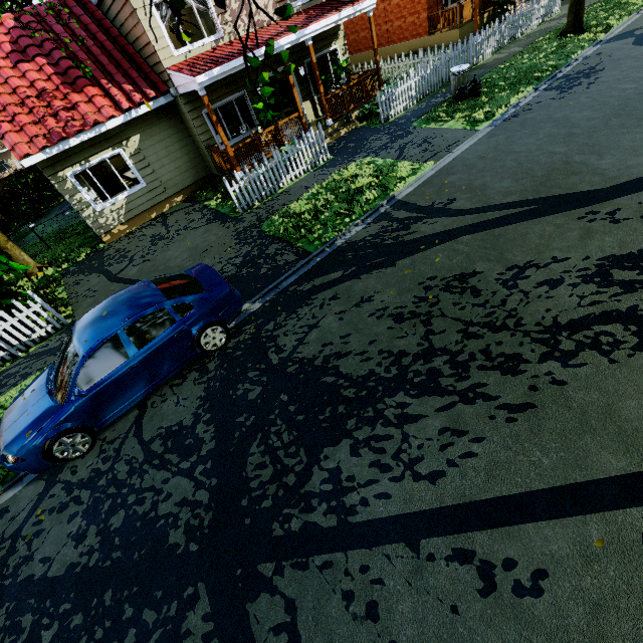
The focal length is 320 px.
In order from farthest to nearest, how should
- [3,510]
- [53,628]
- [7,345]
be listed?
[7,345], [3,510], [53,628]

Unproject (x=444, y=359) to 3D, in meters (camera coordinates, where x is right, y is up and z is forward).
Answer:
(1.75, -0.54, 4.57)

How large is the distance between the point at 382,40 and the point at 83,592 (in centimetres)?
2852

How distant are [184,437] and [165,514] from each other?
108 centimetres

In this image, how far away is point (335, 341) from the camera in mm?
5461

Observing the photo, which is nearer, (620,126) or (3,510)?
(3,510)

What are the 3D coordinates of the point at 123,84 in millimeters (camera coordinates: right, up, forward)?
(-6669, 7952, 10805)

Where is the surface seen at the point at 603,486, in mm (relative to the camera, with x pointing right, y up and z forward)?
(2696, -1581, 3076)

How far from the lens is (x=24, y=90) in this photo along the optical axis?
10.1 m

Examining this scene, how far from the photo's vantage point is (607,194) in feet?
19.6

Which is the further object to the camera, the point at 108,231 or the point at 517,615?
the point at 108,231

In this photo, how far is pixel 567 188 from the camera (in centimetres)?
645

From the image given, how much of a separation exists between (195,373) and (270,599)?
377 cm

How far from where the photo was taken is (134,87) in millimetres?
11031

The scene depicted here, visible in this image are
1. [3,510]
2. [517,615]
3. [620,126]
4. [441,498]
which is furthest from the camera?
[620,126]

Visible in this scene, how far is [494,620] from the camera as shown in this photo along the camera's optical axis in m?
2.69

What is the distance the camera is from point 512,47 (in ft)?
48.4

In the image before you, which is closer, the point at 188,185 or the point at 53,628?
the point at 53,628

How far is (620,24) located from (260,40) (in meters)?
14.1

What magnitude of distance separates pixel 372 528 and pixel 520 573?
4.42ft

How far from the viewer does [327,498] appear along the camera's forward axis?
374cm

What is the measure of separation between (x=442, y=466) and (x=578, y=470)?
1.28 m

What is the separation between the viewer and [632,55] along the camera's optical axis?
33.4 ft
